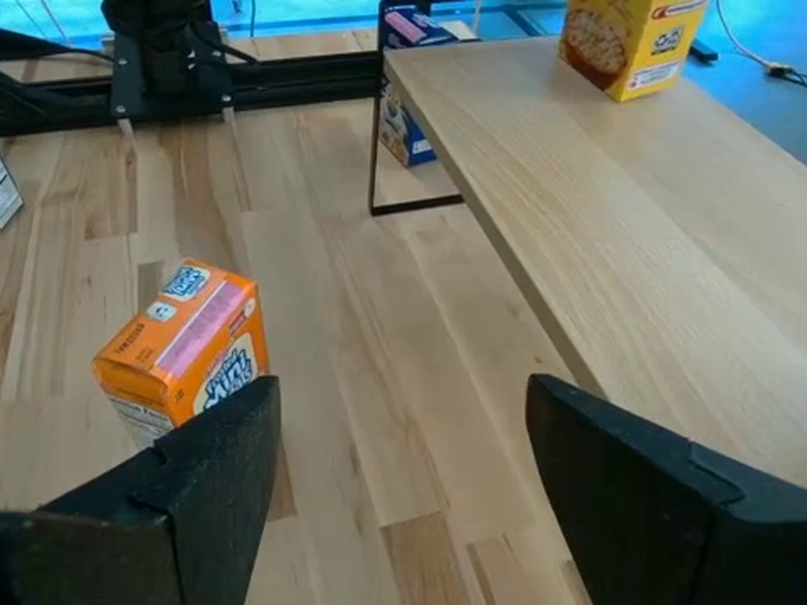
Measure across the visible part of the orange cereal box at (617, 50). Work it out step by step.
Actual span ~ 8.1 cm
Opposite edges: (560, 50), (688, 50)
Span in pixels = 688 - 560 = 128 px
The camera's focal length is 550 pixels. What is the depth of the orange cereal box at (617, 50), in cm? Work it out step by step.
Depth = focal length * actual span / span in pixels = 550 * 8.1 / 128 = 34.8 cm
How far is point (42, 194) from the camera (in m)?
0.50
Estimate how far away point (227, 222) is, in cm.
48.0
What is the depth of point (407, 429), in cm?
35.4
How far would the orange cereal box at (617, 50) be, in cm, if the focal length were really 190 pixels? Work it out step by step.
Depth = focal length * actual span / span in pixels = 190 * 8.1 / 128 = 12.0 cm
